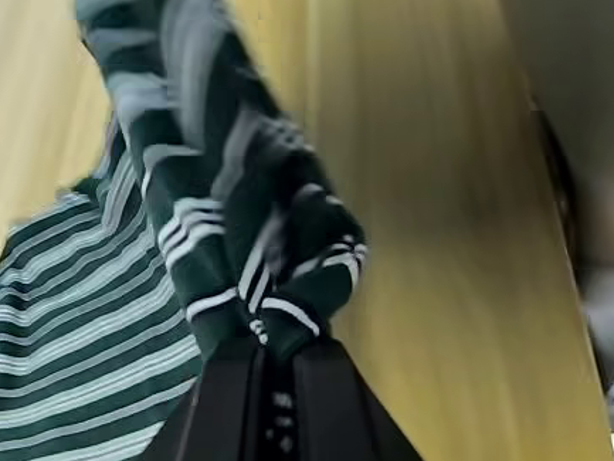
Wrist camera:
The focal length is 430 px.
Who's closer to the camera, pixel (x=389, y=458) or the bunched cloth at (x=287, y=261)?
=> Pixel (x=389, y=458).
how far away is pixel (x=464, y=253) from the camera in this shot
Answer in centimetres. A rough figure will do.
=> Roughly 17 cm.
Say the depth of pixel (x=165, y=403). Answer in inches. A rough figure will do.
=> Roughly 7 in.
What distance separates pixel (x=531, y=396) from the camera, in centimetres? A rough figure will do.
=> Roughly 14 cm.
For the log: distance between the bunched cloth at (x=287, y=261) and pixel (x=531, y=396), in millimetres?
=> Roughly 98 mm.
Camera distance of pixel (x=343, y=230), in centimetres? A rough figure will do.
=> Roughly 10 cm.
